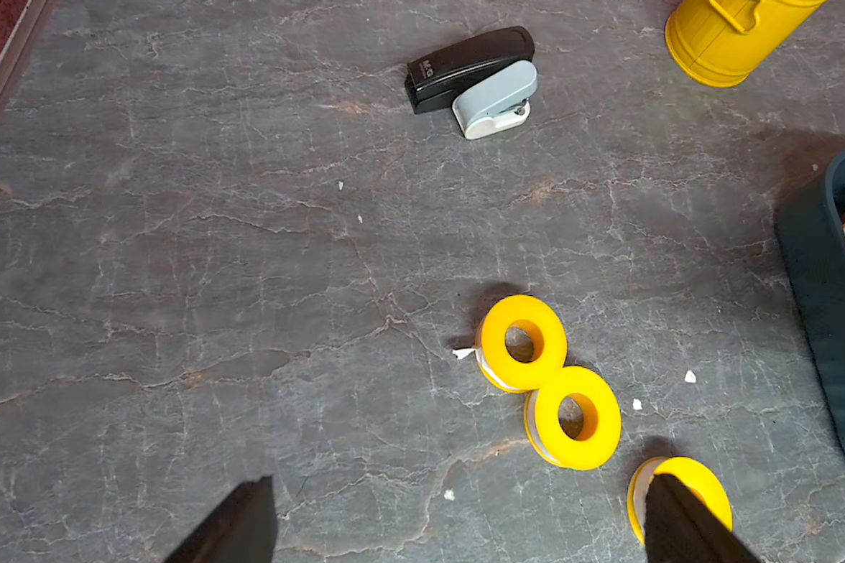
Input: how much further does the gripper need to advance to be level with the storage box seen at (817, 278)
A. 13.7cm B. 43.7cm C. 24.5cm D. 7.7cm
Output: C
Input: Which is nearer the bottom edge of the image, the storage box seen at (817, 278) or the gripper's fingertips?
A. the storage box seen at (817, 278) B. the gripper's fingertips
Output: B
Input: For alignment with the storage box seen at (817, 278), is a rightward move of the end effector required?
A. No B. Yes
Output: B
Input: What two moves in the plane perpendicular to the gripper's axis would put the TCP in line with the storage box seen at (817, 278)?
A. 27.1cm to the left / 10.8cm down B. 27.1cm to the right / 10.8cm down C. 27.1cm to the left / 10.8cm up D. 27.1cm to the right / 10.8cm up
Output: B
